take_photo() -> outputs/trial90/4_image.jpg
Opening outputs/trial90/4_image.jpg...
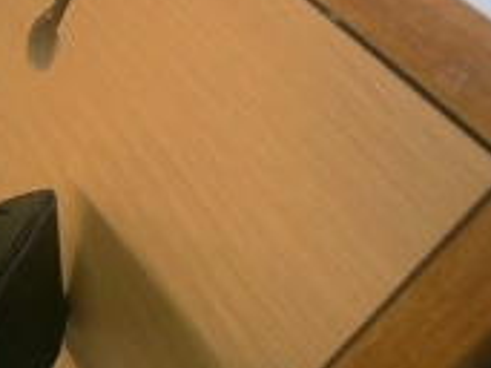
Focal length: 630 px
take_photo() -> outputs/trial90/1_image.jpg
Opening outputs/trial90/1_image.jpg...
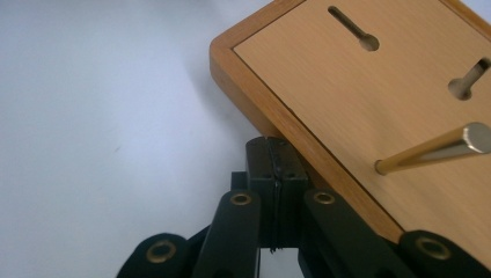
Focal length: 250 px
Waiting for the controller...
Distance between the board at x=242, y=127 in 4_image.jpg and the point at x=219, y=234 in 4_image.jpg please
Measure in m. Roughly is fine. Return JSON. {"value_m": 0.02}
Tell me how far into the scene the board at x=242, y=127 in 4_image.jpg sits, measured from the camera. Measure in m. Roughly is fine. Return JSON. {"value_m": 0.09}
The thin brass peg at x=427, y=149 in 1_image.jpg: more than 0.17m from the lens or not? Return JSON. {"value": false}
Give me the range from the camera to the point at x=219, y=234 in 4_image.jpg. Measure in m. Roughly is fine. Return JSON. {"value_m": 0.08}
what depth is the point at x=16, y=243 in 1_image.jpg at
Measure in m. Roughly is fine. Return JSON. {"value_m": 0.10}
